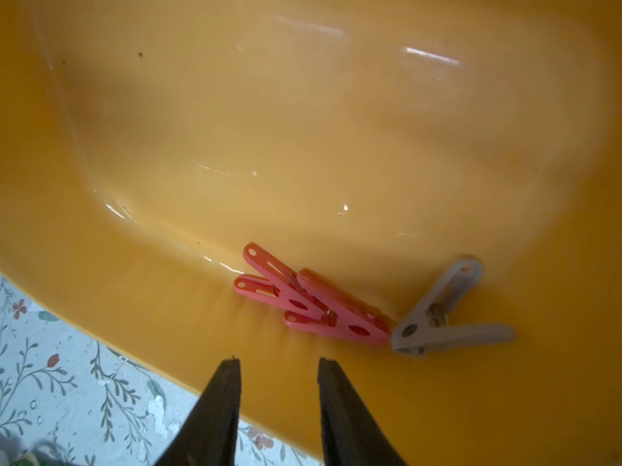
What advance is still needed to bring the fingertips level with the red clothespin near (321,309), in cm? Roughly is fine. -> 5 centimeters
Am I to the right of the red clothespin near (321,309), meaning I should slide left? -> nope
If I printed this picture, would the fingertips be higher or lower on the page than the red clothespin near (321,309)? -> lower
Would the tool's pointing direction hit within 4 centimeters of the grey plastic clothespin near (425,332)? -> nope
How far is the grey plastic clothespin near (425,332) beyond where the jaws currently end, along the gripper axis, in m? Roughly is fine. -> 0.02 meters
